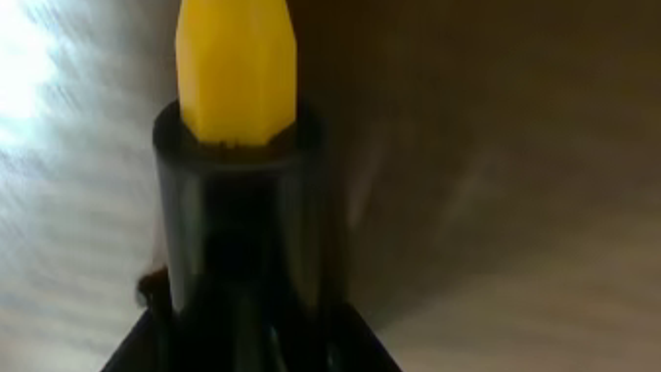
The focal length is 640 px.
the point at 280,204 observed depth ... 64 millimetres
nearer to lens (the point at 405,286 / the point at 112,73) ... the point at 112,73
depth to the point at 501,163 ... 85 millimetres
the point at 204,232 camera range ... 65 millimetres
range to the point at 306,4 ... 69 millimetres
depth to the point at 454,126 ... 81 millimetres
